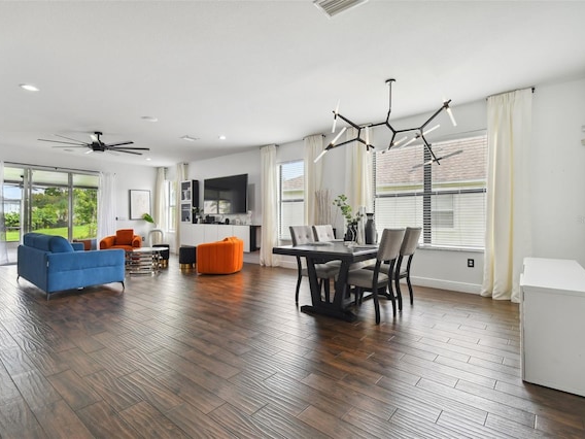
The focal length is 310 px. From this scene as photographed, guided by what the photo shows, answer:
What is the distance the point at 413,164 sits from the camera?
5.19 metres

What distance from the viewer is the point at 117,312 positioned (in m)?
3.52

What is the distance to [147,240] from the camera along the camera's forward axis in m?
9.81

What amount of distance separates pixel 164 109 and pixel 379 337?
173 inches

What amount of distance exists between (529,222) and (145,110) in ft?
18.8

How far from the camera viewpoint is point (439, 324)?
3235mm

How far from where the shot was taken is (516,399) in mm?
1909

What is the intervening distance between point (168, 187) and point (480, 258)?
8929 millimetres

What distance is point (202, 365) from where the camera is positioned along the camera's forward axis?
2.27m

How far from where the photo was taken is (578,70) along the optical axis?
3.62 m

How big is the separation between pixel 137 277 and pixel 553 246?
645 cm

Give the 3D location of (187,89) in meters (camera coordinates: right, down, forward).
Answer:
(-1.38, -1.71, 3.96)

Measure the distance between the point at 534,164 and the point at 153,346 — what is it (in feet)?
16.3

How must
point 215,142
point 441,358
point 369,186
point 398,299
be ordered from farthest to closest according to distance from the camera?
point 215,142
point 369,186
point 398,299
point 441,358

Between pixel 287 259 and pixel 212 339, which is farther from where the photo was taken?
pixel 287 259

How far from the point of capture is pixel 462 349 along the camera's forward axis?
2.62 metres

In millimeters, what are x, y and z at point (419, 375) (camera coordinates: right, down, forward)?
(890, 1096, 2173)

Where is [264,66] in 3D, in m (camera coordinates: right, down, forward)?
(-0.32, -1.69, 3.36)

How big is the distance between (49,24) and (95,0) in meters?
0.62

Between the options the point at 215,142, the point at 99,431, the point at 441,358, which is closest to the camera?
the point at 99,431

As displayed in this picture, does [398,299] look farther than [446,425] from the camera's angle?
Yes

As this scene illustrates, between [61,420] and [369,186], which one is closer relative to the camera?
[61,420]

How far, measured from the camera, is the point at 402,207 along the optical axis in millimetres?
5294
